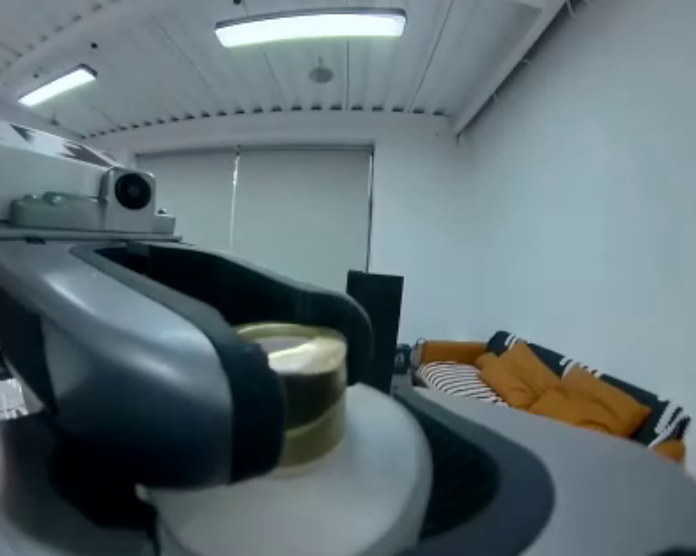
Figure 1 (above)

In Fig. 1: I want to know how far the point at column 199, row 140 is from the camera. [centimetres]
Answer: 305
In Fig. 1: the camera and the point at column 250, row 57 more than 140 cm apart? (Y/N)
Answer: Y.
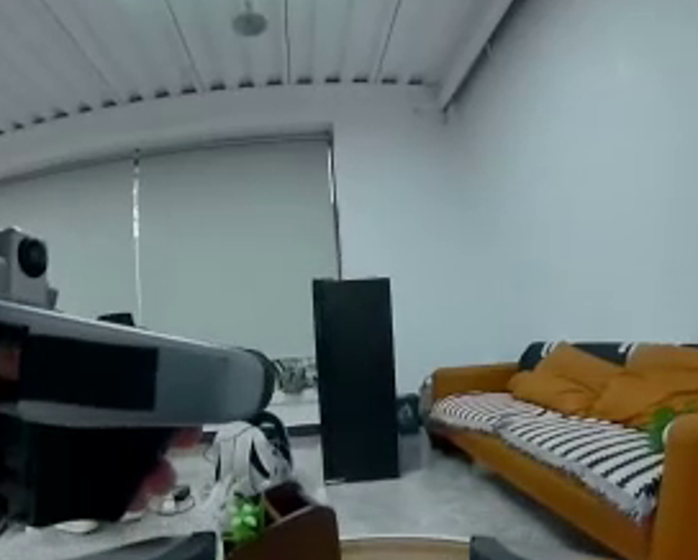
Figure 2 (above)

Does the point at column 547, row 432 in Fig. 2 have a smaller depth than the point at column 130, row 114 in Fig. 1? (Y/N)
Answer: Y.
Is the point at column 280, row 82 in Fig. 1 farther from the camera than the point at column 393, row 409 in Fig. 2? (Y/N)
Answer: Y.
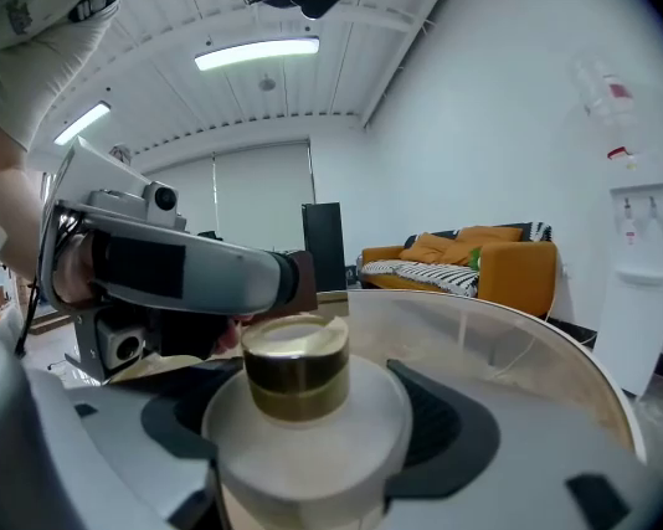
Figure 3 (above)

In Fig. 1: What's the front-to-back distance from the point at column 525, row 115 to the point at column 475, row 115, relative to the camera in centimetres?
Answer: 85
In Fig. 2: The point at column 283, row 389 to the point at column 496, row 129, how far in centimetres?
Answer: 263
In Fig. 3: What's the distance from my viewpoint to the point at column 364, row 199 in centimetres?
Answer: 322
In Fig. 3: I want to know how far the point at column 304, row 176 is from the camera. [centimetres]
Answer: 327
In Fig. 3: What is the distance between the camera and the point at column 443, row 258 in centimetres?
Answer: 143
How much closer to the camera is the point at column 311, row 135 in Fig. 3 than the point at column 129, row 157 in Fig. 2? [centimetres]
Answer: 46
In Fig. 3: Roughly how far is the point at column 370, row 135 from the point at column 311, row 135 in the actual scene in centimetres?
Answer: 110
